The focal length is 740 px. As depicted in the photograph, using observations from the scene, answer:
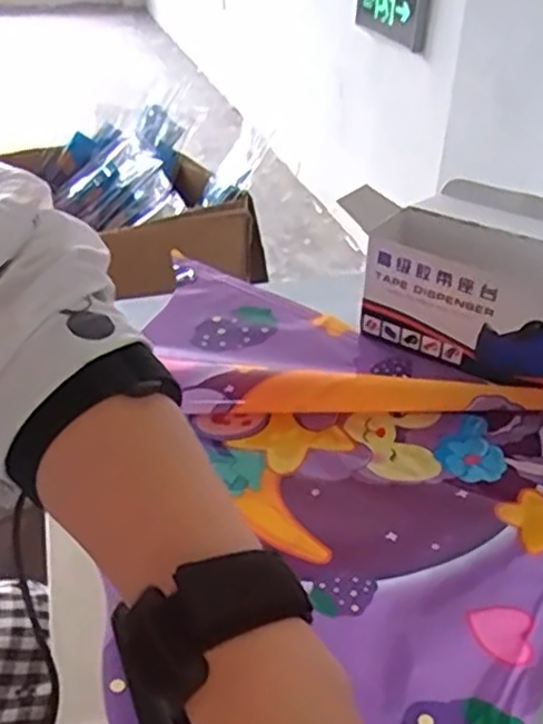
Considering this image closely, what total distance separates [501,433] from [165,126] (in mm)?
1065

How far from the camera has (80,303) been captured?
0.28m

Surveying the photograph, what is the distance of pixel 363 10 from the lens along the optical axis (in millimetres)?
1793

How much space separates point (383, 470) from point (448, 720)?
20.2cm

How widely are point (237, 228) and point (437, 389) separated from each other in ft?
2.33

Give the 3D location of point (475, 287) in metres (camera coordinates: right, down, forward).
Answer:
(0.169, -0.062, 0.616)

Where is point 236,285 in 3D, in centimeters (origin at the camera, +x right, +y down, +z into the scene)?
(-3.7, -8.2, 79.6)

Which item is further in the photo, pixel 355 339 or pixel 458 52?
pixel 458 52

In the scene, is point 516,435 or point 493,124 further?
point 493,124

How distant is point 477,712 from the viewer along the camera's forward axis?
38.9cm

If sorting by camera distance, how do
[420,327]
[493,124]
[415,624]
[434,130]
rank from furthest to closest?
[434,130] > [493,124] > [420,327] > [415,624]

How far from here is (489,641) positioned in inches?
17.02

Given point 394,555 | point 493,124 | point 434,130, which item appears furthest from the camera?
point 434,130

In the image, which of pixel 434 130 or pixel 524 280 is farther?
pixel 434 130

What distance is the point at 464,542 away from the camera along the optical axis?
1.642ft

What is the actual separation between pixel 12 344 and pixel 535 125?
3.498ft

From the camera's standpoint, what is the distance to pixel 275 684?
0.23 meters

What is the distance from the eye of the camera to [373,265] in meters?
0.67

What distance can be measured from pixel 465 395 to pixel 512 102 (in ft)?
2.60

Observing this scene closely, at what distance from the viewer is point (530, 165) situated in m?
1.20

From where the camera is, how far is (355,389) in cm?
59.9

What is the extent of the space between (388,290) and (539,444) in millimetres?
188

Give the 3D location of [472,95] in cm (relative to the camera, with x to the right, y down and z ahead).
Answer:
(35.4, -47.1, 132.3)
